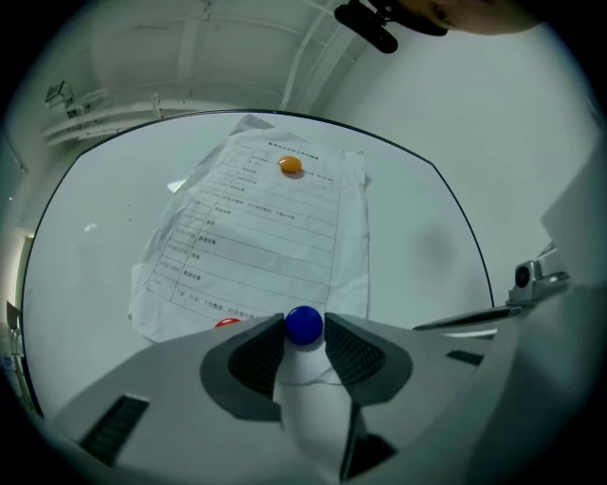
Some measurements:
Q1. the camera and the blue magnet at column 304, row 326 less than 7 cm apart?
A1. No.

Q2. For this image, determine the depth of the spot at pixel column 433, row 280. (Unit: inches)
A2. 6.2 in.

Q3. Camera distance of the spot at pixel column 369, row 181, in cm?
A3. 20.1 cm.

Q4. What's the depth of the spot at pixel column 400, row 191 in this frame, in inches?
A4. 8.5 in.

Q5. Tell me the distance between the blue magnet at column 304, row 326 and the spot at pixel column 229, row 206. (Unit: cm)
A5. 12.9 cm.

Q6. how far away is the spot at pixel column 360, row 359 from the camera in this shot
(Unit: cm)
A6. 6.3 cm.

